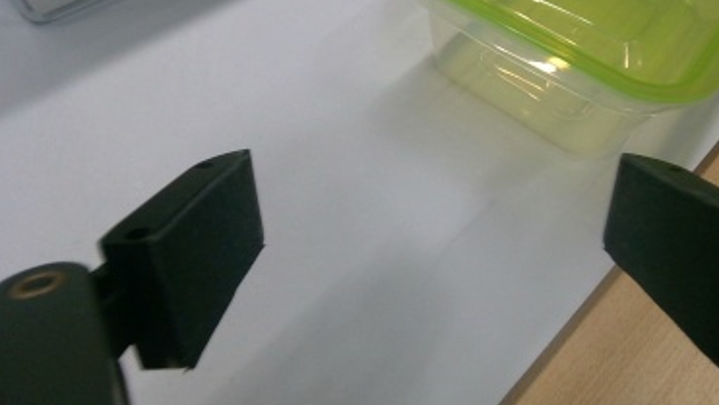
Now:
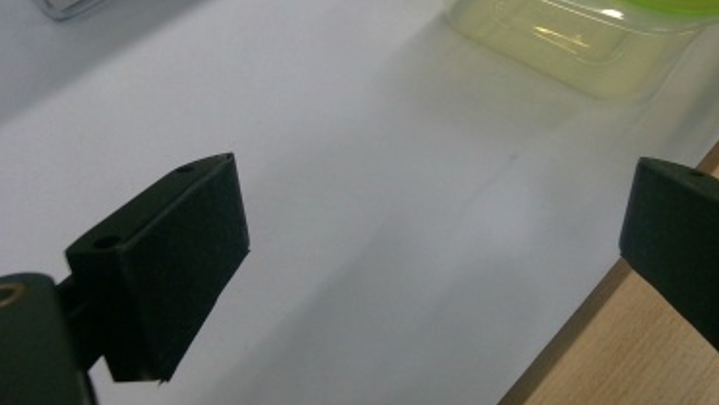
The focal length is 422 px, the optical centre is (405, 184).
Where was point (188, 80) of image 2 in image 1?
[178, 99]
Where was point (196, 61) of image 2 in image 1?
[186, 80]
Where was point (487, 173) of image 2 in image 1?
[467, 215]
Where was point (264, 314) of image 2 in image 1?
[250, 343]
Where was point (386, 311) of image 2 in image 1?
[370, 343]
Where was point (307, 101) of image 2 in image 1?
[298, 132]
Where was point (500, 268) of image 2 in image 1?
[477, 306]
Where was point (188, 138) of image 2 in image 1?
[177, 160]
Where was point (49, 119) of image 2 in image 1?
[25, 128]
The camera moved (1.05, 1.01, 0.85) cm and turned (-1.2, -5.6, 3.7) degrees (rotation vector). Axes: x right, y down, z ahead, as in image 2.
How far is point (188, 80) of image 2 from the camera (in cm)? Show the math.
Match in image 1: (178, 99)
Lens distortion: small
Corrected for the turn = (178, 99) rotated by (1.2, 5.6, -3.7) degrees = (223, 107)
Shift in x = 223 - 188 = 35 px
Pixels from centre = 223 - 405 = -182 px
Depth = (focal length * move right - pixels from centre * move ahead) / shift = (422 * 1.05 - (-182) * 0.85) / 35 = (443.1 - (-154.7)) / 35 = 597.8 / 35 = 17.1 cm
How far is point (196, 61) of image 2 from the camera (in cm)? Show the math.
Match in image 1: (186, 80)
Lens distortion: small
Corrected for the turn = (186, 80) rotated by (1.2, 5.6, -3.7) degrees = (229, 88)
Shift in x = 229 - 196 = 33 px
Pixels from centre = 229 - 405 = -176 px
Depth = (focal length * move right - pixels from centre * move ahead) / shift = (422 * 1.05 - (-176) * 0.85) / 33 = (443.1 - (-149.6)) / 33 = 592.7 / 33 = 18.0 cm
